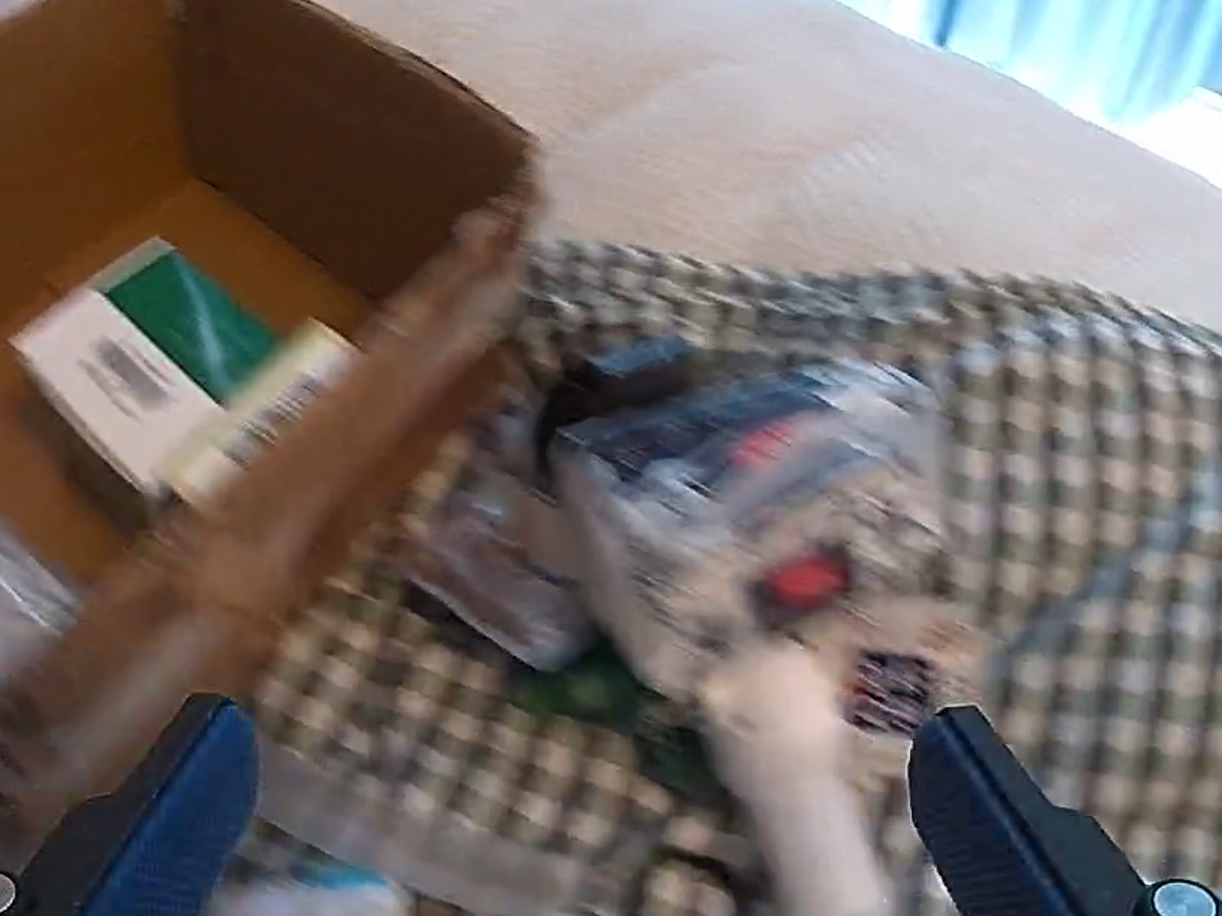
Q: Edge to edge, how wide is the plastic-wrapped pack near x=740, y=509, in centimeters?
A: 7.7 cm
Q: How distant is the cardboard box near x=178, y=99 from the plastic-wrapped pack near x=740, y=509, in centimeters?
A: 33.6 cm
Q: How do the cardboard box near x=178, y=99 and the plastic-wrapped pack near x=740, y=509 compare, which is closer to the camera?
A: the plastic-wrapped pack
